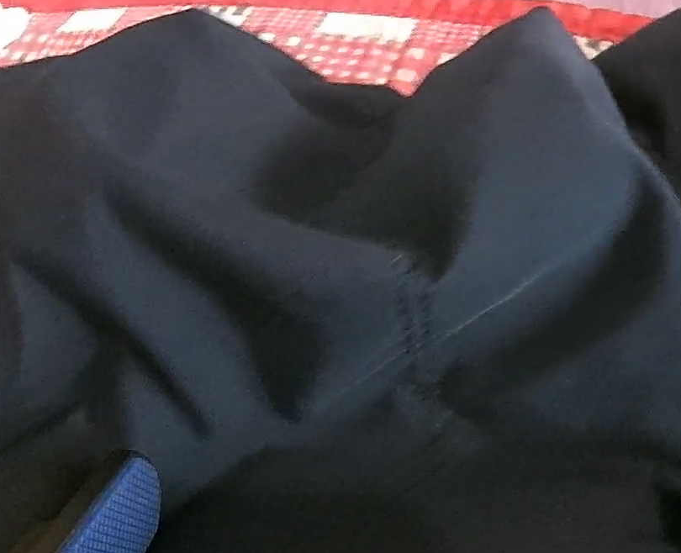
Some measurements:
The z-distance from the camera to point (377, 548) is 0.096 m.
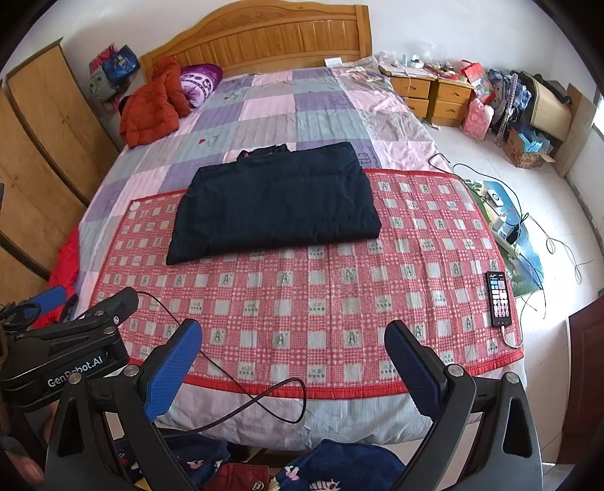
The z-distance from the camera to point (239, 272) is 0.602 m.
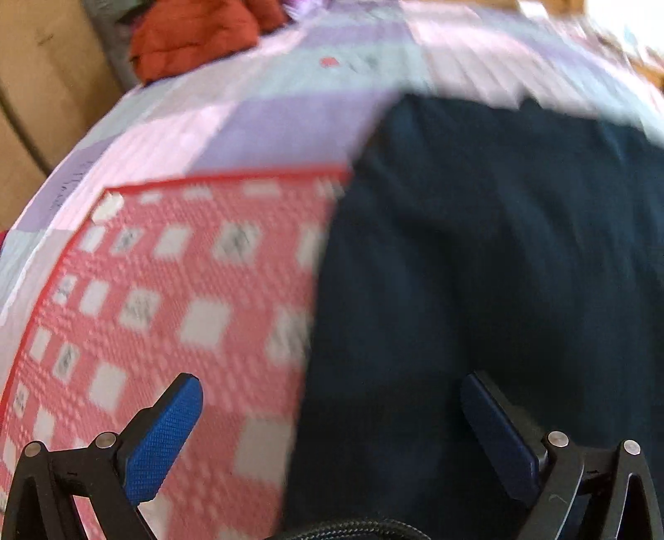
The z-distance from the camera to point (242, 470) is 0.099 m.
